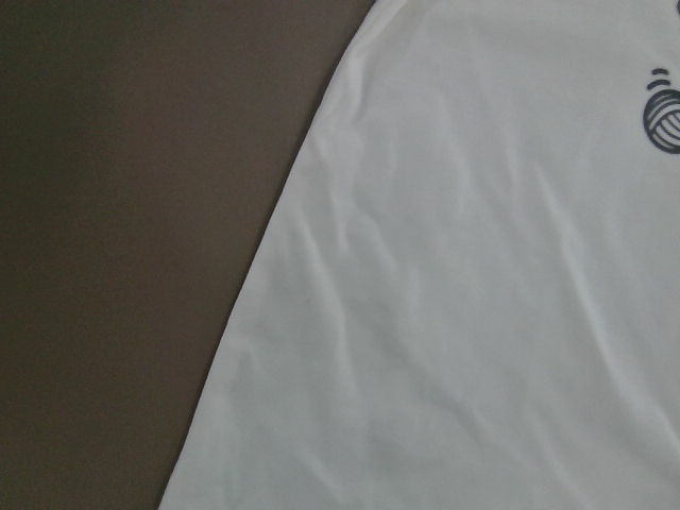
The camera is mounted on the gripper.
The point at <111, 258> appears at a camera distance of 192 mm.
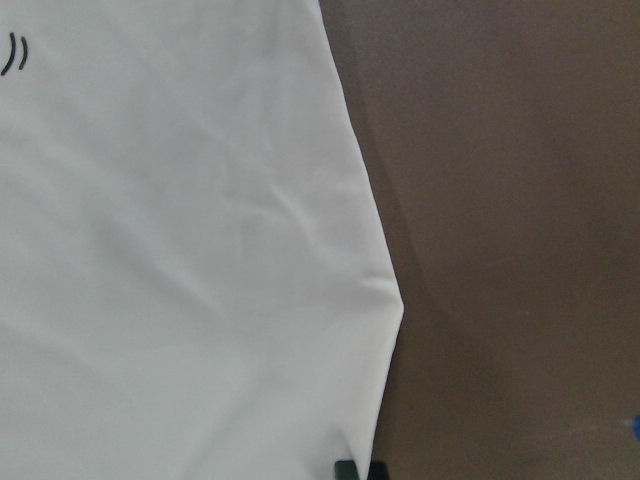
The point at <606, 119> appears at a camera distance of 195 mm.
